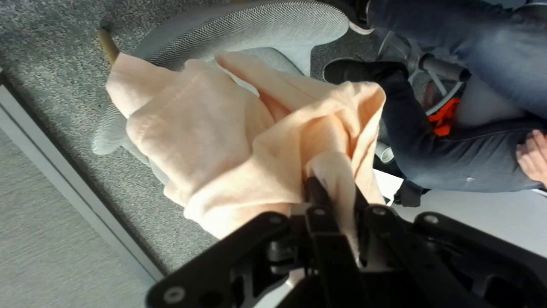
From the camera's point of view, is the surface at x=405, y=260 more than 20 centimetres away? no
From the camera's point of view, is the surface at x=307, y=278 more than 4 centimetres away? yes
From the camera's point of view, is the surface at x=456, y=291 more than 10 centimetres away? no
